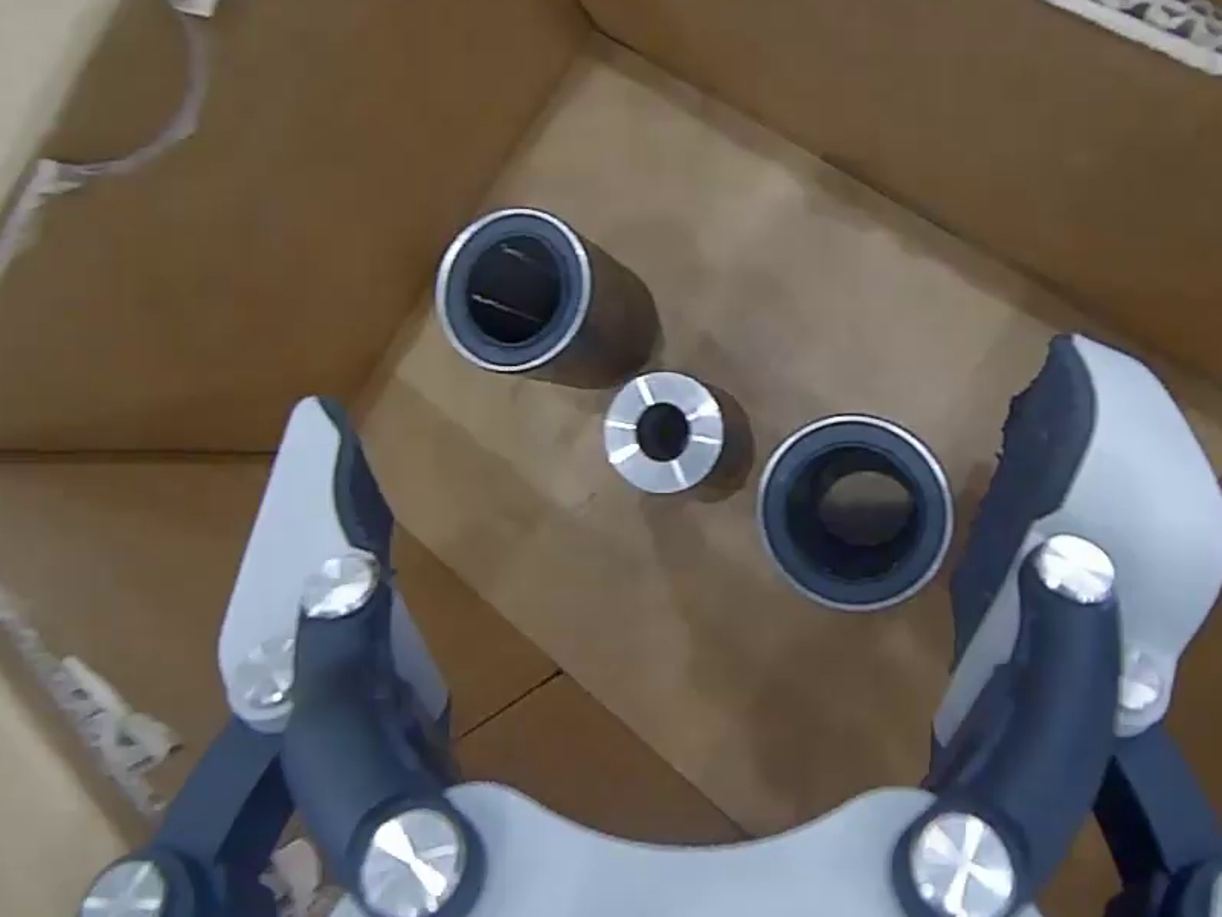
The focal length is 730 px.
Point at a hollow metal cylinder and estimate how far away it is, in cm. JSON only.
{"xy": [525, 296], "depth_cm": 24.2}
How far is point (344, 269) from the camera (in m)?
0.27
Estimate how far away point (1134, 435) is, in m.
0.08
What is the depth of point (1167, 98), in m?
0.12
